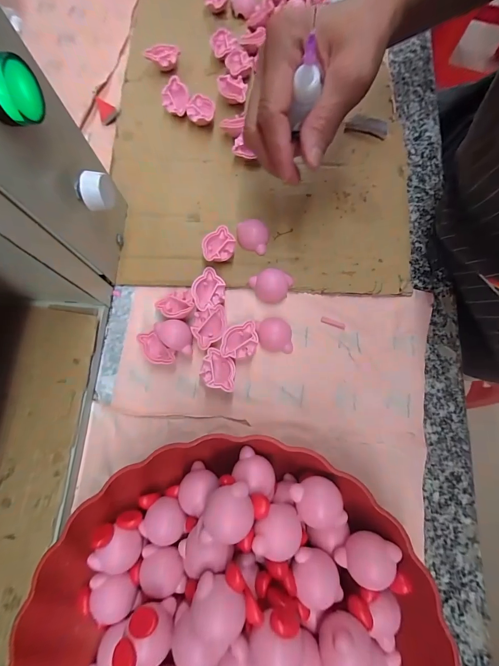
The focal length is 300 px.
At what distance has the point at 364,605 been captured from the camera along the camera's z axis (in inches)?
7.09

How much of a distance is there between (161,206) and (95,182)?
0.299ft

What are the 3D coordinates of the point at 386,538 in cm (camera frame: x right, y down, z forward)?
(8.5, 12.7, 18.9)

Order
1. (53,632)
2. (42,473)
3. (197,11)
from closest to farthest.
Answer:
(53,632), (42,473), (197,11)

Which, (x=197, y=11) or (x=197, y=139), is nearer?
(x=197, y=139)

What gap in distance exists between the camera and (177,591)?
0.198m

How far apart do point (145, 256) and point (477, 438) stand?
151.3 cm

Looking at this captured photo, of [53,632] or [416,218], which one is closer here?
[53,632]

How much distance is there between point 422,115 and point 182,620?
0.473 meters

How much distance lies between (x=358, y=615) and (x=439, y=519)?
9.5 cm

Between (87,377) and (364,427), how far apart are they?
0.736 ft

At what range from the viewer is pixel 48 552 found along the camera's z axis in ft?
0.600

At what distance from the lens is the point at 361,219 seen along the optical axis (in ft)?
0.941

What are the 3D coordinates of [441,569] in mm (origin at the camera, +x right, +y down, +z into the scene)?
(137, 169, 217)

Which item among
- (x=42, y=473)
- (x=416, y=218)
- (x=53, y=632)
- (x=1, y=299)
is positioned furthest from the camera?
(x=416, y=218)

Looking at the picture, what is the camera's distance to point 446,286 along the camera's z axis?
27.0cm

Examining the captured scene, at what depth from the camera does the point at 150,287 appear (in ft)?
0.899

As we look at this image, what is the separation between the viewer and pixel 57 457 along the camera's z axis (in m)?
0.230

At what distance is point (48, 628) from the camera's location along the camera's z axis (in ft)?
0.616

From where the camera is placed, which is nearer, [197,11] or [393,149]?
[393,149]

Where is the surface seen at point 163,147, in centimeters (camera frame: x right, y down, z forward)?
(-8.8, -19.0, 31.1)

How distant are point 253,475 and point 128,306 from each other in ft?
0.581

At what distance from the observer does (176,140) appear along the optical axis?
312mm
